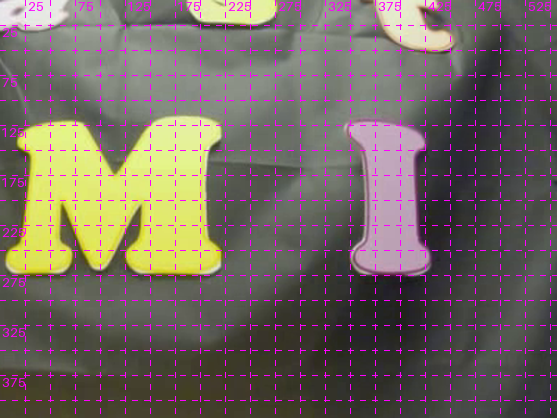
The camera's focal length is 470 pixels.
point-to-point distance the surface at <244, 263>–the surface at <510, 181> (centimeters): 53.9
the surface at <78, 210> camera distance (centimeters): 65.0
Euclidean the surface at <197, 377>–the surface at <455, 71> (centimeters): 80.5
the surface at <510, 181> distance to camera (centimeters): 80.2
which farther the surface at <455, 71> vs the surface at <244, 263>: surface at <455, 71>
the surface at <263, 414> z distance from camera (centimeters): 60.3
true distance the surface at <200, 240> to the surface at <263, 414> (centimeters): 30.5
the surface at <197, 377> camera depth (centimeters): 60.0
